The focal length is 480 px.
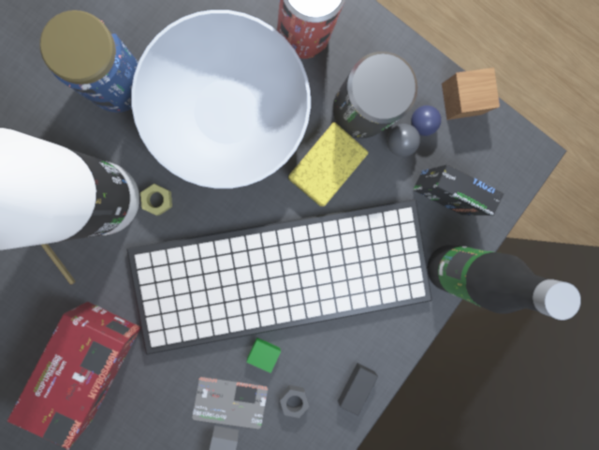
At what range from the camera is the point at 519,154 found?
620 mm

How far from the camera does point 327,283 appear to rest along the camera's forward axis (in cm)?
58.9

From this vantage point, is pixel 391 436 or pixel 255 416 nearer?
pixel 255 416

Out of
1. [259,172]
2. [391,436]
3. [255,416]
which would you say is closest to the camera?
[259,172]

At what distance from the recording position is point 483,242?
0.619 m

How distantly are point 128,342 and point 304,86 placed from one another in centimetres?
35.0

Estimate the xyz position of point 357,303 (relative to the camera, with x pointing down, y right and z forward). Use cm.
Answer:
(9.6, 7.1, 59.0)

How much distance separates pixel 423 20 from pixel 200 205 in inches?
41.25

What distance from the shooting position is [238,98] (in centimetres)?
58.4

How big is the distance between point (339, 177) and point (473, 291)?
7.79 inches

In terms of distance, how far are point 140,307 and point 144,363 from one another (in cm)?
7.2

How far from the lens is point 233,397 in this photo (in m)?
0.597

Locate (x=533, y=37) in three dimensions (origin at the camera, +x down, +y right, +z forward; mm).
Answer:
(-536, 670, 1373)

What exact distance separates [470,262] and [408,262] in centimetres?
10.1

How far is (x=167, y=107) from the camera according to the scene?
56.3 cm

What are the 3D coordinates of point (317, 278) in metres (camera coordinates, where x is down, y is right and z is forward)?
(0.066, 0.022, 0.585)

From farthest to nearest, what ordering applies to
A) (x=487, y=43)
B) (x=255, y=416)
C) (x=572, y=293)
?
(x=487, y=43) → (x=255, y=416) → (x=572, y=293)

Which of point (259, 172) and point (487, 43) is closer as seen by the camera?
point (259, 172)

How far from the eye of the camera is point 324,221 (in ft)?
1.926

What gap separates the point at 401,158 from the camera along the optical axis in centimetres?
60.7

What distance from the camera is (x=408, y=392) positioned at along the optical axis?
1.135m

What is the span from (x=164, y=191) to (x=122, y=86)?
12.7cm

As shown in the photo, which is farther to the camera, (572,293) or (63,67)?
(63,67)
